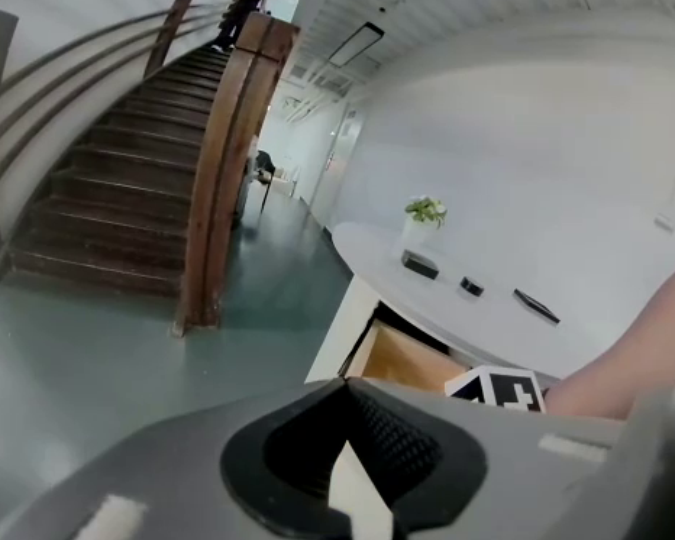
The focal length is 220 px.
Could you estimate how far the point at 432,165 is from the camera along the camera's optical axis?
147.8cm

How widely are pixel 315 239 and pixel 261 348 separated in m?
1.849

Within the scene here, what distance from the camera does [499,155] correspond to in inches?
39.54

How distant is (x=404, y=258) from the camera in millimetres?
379

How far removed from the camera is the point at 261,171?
287.1 centimetres

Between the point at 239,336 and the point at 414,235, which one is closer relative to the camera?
the point at 414,235

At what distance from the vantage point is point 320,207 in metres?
3.480

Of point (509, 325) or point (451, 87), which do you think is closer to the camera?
point (509, 325)

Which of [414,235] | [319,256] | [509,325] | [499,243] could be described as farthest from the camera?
[319,256]

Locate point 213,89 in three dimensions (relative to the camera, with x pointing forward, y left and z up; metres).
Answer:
(1.763, 1.324, 1.910)

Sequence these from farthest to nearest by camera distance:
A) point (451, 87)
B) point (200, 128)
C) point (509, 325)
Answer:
point (200, 128)
point (451, 87)
point (509, 325)

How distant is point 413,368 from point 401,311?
0.209 meters

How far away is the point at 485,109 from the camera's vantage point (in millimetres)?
1073

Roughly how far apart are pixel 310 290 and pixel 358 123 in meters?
2.532

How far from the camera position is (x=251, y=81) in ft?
1.840

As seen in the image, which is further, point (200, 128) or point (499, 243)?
point (200, 128)

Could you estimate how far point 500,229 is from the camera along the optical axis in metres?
0.982

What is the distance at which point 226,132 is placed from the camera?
2.036 feet

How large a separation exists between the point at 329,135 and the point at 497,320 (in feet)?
14.143

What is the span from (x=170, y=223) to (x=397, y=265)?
4.404ft

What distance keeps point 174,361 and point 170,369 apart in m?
0.048

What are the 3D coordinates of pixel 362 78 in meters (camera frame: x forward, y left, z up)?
(2.732, -0.357, 2.948)

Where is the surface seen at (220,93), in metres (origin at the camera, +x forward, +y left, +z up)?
(0.545, 0.377, 0.563)
